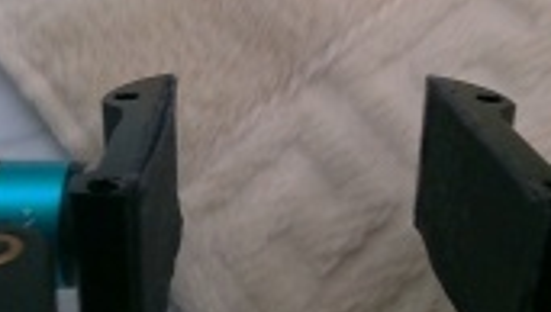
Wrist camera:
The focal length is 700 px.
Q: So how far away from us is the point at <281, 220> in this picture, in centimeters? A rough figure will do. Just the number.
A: 12
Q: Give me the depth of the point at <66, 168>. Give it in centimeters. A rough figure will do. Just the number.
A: 8
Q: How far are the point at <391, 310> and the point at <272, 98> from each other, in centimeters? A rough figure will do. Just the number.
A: 4
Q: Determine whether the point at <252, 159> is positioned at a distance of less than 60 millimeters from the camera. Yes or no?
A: no
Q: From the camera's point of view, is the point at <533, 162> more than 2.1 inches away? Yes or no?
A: yes
